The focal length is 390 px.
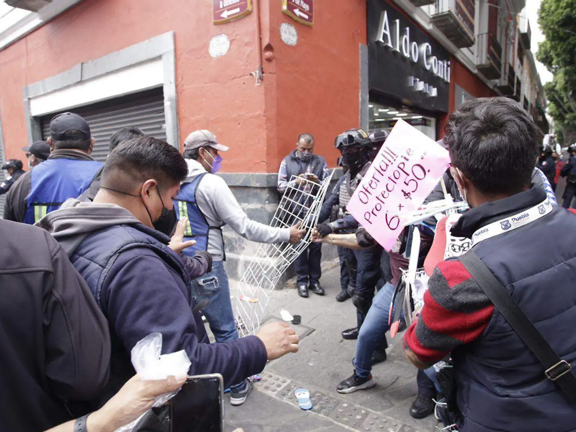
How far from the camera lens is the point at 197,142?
9.47 feet

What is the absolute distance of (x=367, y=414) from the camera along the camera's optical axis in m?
2.66

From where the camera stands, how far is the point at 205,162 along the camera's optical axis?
2.96 m

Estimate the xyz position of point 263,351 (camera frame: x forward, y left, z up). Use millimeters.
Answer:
(1391, 86, -483)

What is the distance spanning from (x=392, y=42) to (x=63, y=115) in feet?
21.1

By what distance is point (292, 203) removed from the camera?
4.30 meters

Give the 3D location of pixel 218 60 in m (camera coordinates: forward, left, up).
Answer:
(5.31, 0.95, 2.12)

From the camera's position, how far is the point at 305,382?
10.1ft

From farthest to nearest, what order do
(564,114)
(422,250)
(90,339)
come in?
(564,114) → (422,250) → (90,339)

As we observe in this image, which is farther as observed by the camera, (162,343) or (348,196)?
(348,196)

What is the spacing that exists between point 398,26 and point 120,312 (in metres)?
8.02

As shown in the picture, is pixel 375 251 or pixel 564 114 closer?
pixel 375 251

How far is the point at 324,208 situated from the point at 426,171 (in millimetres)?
2226

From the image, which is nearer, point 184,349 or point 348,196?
point 184,349

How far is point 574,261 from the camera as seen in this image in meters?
1.13

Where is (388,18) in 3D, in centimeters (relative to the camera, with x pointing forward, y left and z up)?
(724, -188, 368)

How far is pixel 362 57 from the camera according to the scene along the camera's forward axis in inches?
259

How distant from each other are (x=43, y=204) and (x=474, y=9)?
45.1 ft

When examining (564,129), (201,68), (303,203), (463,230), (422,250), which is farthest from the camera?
(564,129)

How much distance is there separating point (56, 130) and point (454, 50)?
34.8ft

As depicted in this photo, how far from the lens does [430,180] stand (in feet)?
7.02

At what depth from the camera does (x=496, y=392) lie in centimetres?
118

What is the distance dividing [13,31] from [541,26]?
18.2 metres
